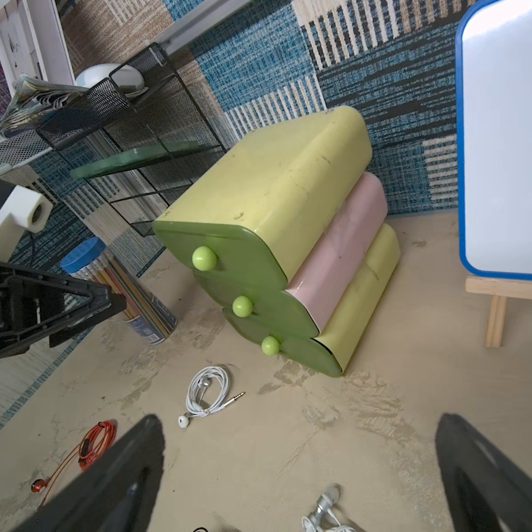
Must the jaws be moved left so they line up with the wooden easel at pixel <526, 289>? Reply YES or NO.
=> NO
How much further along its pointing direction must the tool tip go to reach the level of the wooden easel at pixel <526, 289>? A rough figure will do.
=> 16 centimeters
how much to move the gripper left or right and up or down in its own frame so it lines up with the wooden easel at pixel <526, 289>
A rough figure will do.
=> 20 centimeters right; 5 centimeters down
